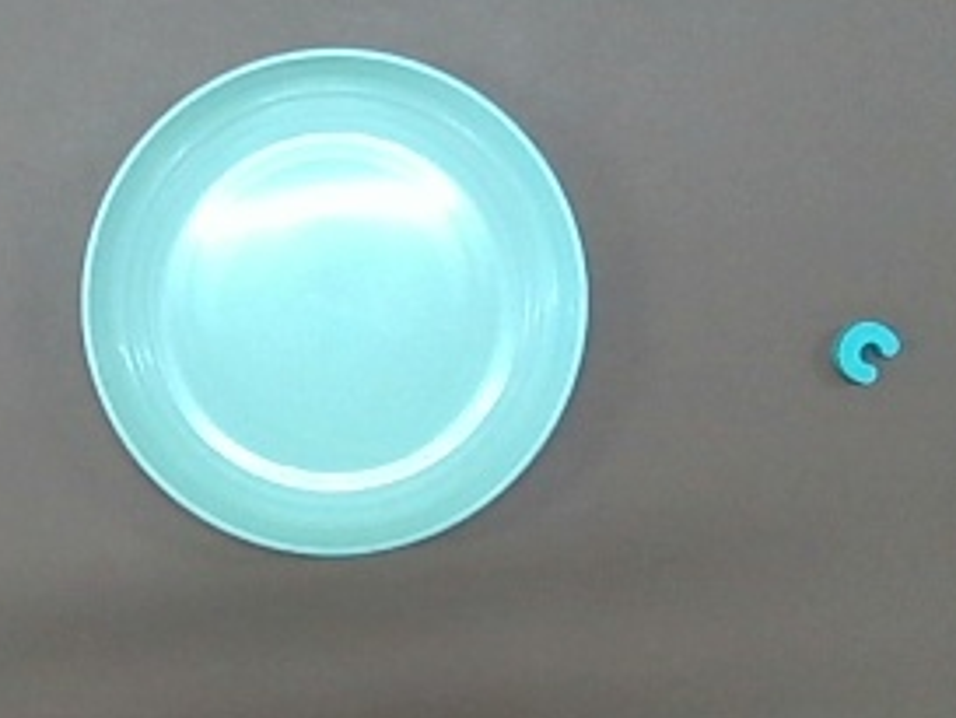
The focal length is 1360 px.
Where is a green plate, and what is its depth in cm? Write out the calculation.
Position in the image: (334, 302)
Opposite edges: (78, 304), (590, 304)
Size in pixels = 590 − 78 = 512 px
Real size ≈ 20.1 cm
Distance = focal length × real size / size in pixels = 1360 × 20.1 / 512 = 53.4 cm
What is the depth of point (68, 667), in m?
0.571
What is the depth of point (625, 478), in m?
0.561
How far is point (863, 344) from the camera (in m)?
0.552
